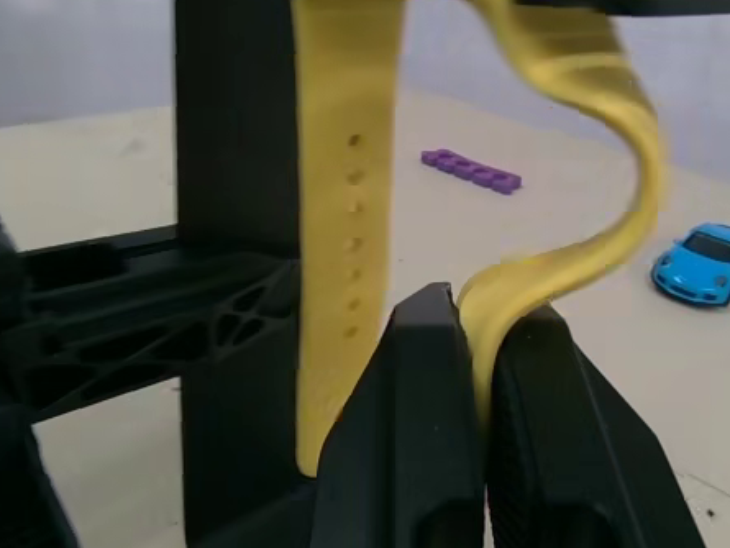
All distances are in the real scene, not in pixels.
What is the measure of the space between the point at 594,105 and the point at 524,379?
1.27 inches

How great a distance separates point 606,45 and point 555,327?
3.3 cm

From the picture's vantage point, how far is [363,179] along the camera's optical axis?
0.132 m

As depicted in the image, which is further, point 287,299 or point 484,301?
point 287,299

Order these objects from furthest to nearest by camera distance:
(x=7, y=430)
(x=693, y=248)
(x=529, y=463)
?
(x=693, y=248) → (x=7, y=430) → (x=529, y=463)

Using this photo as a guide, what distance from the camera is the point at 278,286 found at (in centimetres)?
14.1

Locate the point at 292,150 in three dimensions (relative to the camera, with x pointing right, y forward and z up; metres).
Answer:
(-0.014, 0.128, 0.025)

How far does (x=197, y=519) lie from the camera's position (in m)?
0.179

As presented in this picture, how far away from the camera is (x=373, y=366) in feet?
0.235

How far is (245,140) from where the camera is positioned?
127 millimetres

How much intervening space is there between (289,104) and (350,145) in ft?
0.046

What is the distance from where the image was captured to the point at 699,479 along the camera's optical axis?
24.5 centimetres

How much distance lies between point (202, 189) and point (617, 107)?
0.280 ft

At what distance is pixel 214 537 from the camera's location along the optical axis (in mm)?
186

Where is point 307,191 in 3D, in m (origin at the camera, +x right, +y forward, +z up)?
(-0.011, 0.128, 0.016)

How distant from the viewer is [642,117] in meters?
0.077

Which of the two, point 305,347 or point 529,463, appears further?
point 305,347

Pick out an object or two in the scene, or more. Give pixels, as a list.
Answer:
- plain strap (647,158)
